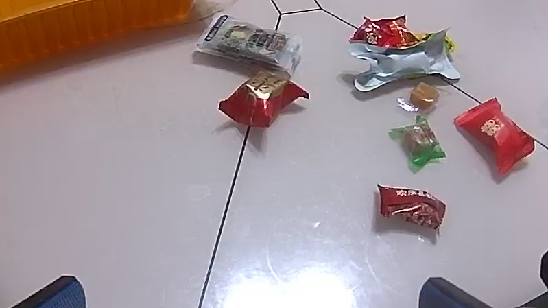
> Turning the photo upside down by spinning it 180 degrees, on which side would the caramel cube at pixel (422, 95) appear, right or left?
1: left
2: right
1: left
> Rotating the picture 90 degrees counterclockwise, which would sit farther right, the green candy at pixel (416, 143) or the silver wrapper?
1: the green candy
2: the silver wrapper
1: the green candy
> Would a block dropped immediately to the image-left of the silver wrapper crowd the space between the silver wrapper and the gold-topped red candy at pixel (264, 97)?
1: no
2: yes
2: yes
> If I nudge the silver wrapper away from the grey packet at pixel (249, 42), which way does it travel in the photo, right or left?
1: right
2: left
1: right
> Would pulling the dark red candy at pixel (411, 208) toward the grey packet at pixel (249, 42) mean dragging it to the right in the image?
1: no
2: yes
1: no
